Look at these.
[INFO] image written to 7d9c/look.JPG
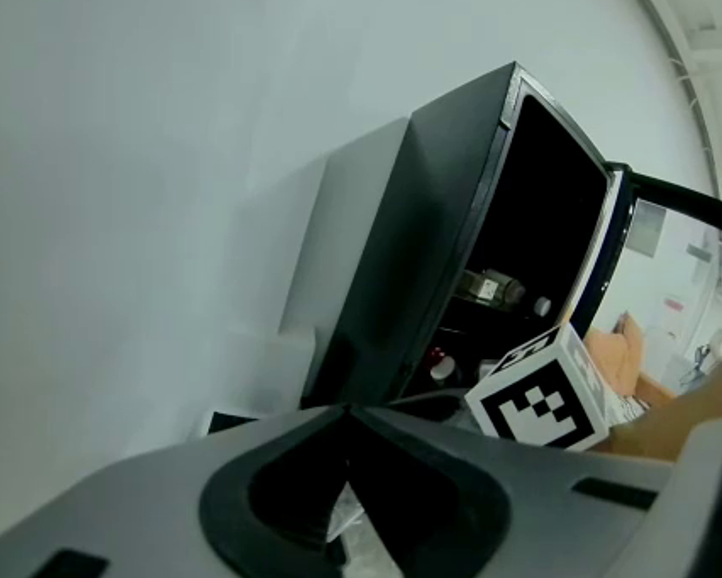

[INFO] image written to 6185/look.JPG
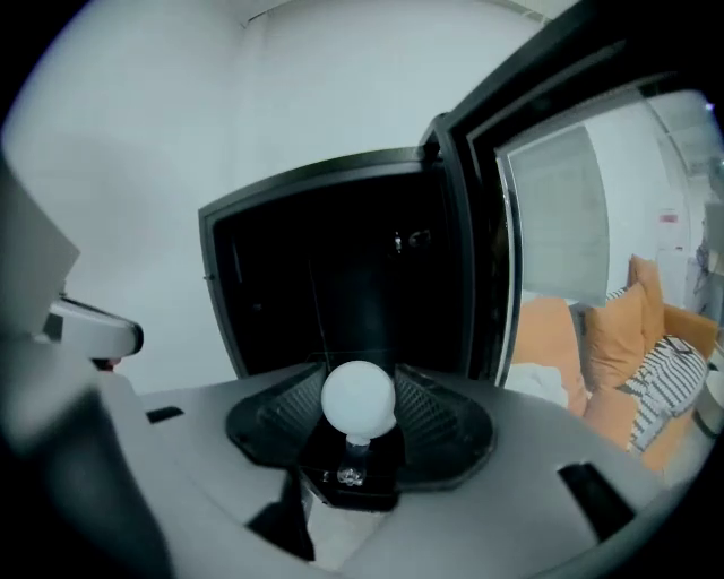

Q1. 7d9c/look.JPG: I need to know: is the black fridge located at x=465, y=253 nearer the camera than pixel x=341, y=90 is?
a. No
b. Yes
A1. b.

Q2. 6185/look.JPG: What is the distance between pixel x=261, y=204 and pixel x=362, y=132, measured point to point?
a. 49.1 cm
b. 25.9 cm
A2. a.

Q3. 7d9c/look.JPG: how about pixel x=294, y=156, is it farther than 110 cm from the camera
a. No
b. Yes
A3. a.

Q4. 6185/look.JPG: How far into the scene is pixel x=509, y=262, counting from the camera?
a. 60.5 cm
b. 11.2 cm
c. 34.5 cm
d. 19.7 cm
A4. b.

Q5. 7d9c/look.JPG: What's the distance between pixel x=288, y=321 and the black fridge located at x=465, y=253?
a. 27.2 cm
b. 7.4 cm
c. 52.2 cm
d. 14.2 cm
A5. c.

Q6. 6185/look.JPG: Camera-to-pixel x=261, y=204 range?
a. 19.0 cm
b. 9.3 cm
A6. a.

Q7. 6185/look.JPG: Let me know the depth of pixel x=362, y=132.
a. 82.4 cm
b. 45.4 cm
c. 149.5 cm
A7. b.

